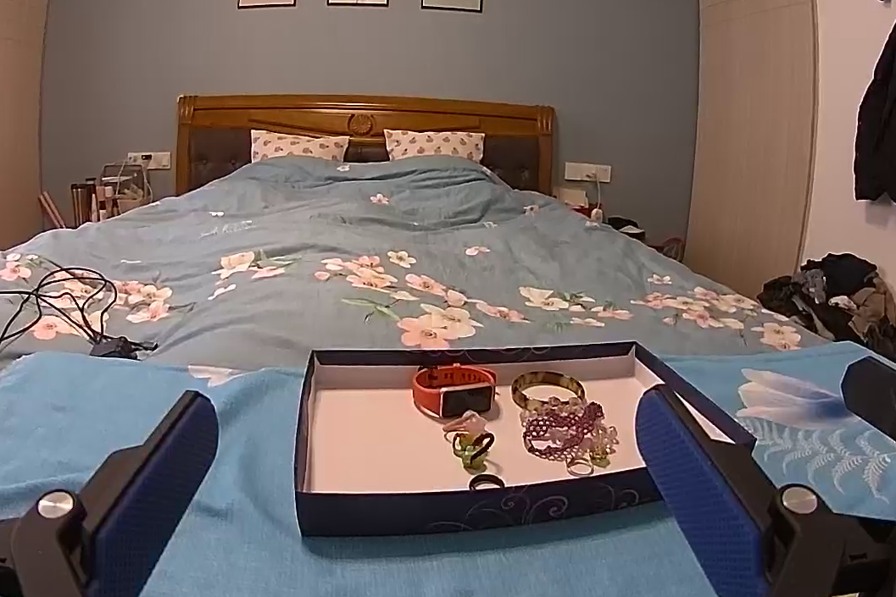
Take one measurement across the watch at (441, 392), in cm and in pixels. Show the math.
Real size ~ 6.2 cm
Opposite edges: (413, 395), (494, 387)
Size in the image = sqrt((494 - 413)**2 + (395 - 387)**2) = 81 px
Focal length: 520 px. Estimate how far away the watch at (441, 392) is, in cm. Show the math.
Distance from the camera = focal length * real size / size in the image = 520 * 6.2 / 81 = 39.8 cm
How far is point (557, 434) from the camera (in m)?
0.35
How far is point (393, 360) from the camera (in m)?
0.43
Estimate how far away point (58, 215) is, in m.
2.33
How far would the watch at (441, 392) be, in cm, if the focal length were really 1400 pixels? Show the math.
Distance from the camera = focal length * real size / size in the image = 1400 * 6.2 / 81 = 107.2 cm
